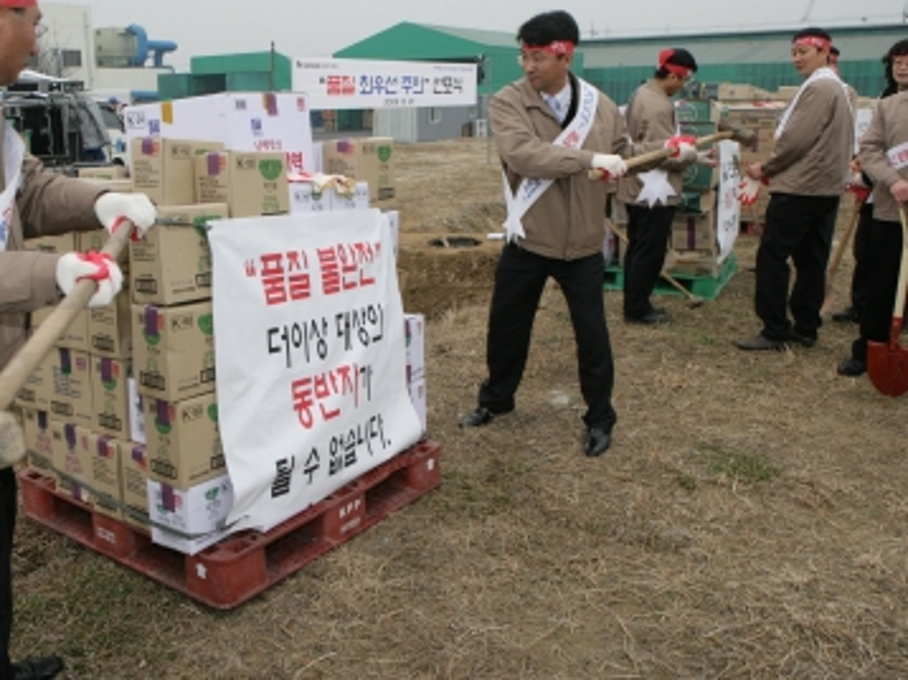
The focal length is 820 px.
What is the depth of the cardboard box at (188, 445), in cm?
279.1
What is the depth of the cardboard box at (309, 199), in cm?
341.6
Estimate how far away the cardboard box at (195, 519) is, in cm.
282.2
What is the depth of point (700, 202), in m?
7.016
